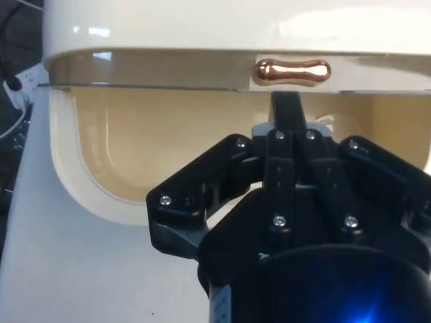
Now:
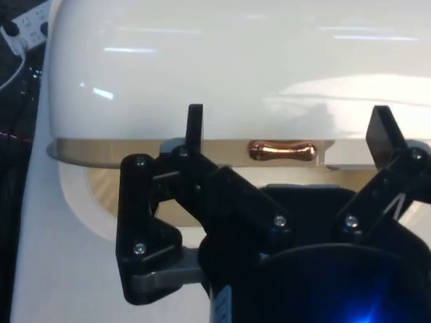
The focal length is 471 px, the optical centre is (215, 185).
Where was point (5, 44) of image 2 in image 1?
[7, 99]
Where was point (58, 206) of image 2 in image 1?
[47, 212]
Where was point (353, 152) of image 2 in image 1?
[368, 74]
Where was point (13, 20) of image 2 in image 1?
[17, 75]
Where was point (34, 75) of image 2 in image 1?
hidden
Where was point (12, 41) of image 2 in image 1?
[14, 95]
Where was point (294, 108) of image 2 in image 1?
[304, 22]
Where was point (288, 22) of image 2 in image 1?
out of view
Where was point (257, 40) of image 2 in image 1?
out of view
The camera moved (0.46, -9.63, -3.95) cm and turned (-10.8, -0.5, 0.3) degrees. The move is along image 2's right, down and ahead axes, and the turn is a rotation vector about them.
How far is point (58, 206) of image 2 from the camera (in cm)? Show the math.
Same point in image 1: (47, 212)
Lens distortion: small
With the camera's turn undone = (47, 212) rotated by (10.8, 0.5, -0.3) degrees = (50, 124)
Disparity in y = 124 - 206 = -82 px
Pixels from centre = 124 - 185 = -61 px
Depth = (focal length · move down - pixels from centre · move ahead) / disparity = (471 · (-9.63) - (-61) · (-3.95)) / (-82) = (-4535.73 - 240.95) / (-82) = -4776.68 / (-82) = 58.3 cm
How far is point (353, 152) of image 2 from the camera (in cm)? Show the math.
Same point in image 1: (368, 74)
Lens distortion: small
With the camera's turn undone = (368, 74) rotated by (10.8, 0.5, -0.3) degrees = (382, -27)
Disparity in y = -27 - 152 = -179 px
Pixels from centre = -27 - 185 = -212 px
Depth = (focal length · move down - pixels from centre · move ahead) / disparity = (471 · (-9.63) - (-212) · (-3.95)) / (-179) = (-4535.73 - 837.4) / (-179) = -5373.13 / (-179) = 30.0 cm
